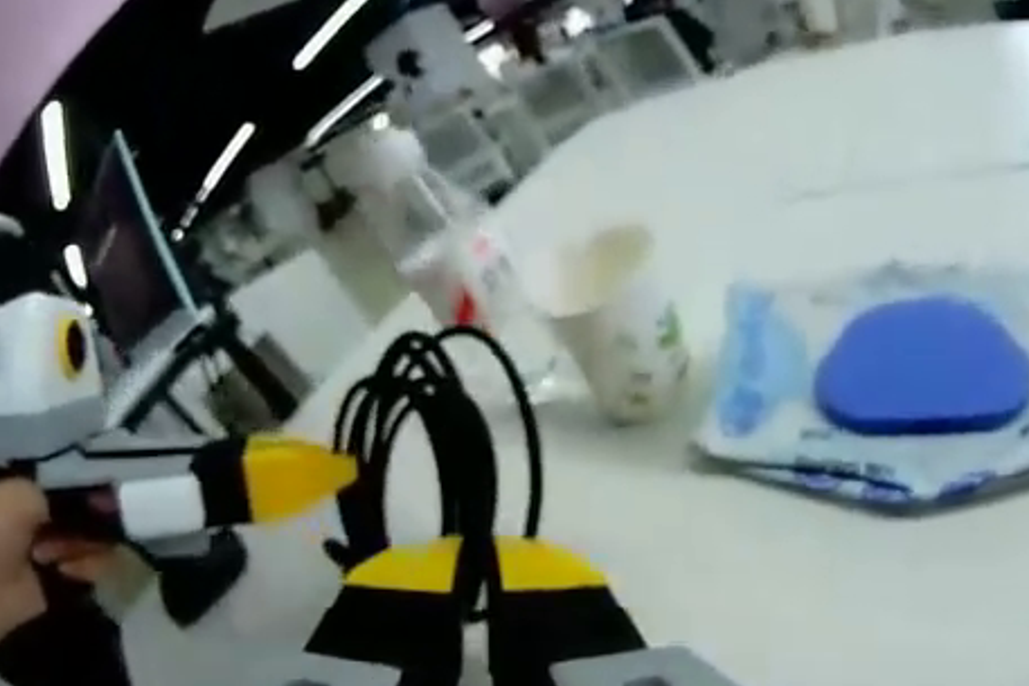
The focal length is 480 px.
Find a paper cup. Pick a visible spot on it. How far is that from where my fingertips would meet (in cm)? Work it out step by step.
Where the fingertips would meet: at (508, 523), depth ~ 12.8 cm
Paper cup: at (618, 354), depth ~ 20.2 cm
Forward = object depth - fingertip depth = 20.2 - 12.8 = 7.4 cm
Right of the fingertips ~ 5.4 cm
Down from the fingertips ~ -4.4 cm
Straight-line distance = sqrt(forward**2 + right**2 + down**2) = sqrt(7.4**2 + 5.4**2 + (-4.4)**2) = 10.2 cm
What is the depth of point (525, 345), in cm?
35.7
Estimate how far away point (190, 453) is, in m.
0.174
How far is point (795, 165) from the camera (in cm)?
34.1
